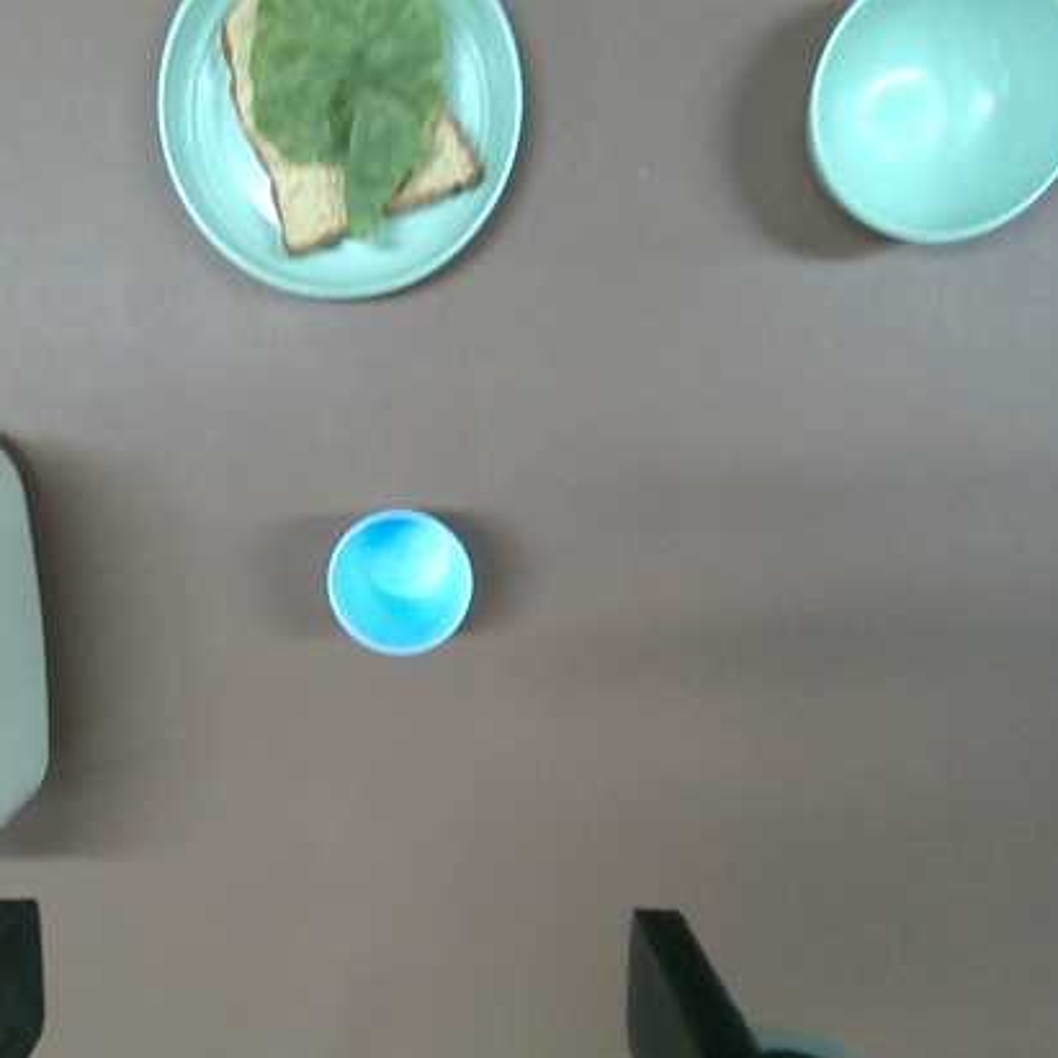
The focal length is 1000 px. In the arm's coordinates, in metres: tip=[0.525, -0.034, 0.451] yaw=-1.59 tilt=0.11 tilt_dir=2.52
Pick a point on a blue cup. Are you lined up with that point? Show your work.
Blue cup: pixel (400, 572)
Where the gripper would land: (428, 557)
Offset right in the image ≈ -0.017 m
Offset up in the image ≈ -0.010 m
Image right, in the arm's axes = (cos(yaw), sin(yaw)) = (cos(-1.59), sin(-1.59)) = (-0.019, -1.000)
Image up, in the arm's axes = (-sin(yaw), cos(yaw)) = (1.000, -0.019)
Move = offset right × image right + offset up × image up = -0.017 × (-0.019, -1.000) + (-0.010) × (1.000, -0.019) = (-0.010, 0.017) m
Target = tip + move = (0.525, -0.034) + (-0.010, 0.017) = (0.515, -0.017) m
Length of the move = √((-0.010)² + 0.017²) = 0.01972 m
Lined up (within 0.02 m)? 0.01972 < 0.02, so yes
